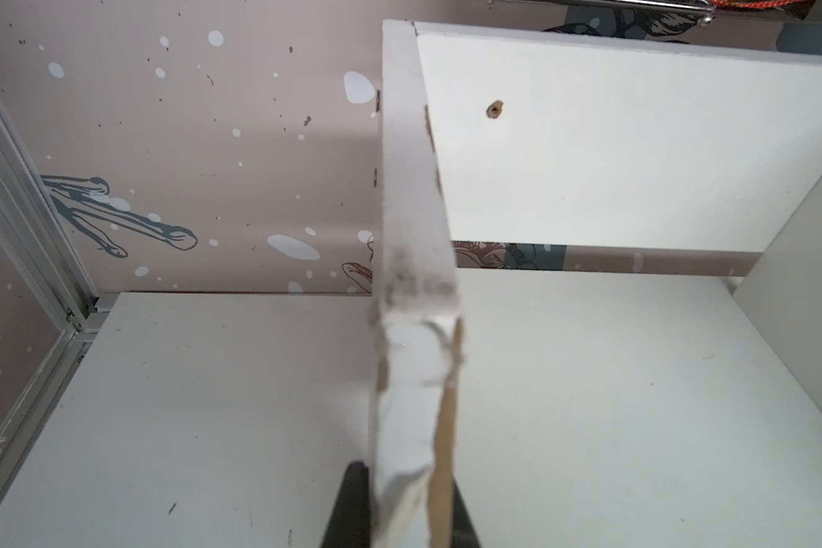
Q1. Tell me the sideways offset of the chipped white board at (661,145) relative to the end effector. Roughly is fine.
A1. right by 10 cm

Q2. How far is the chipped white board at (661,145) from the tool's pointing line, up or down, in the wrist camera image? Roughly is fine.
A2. up by 5 cm

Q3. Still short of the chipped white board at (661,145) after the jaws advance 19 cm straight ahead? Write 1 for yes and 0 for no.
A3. 0

